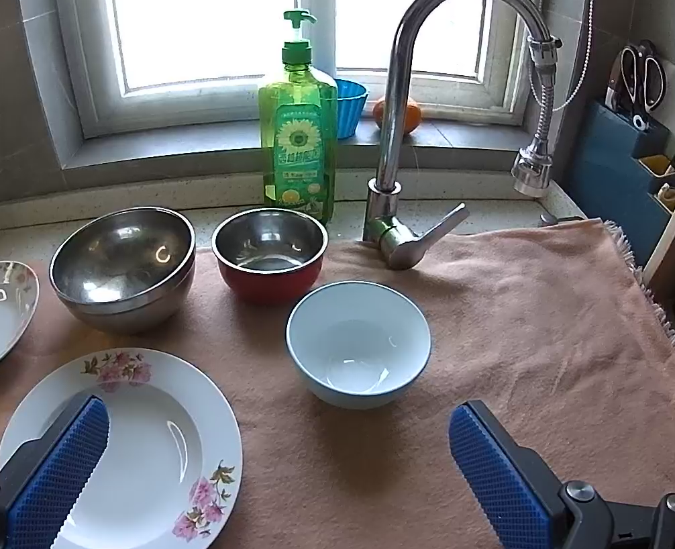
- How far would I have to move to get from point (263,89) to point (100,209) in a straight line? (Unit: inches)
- 12.6 in
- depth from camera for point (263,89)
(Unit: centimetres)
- 43.1 cm
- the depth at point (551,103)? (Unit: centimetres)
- 39.8 cm
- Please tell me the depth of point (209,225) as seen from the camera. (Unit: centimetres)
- 55.5 cm
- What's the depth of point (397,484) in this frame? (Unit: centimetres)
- 28.2 cm
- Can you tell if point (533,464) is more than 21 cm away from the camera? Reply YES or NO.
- NO
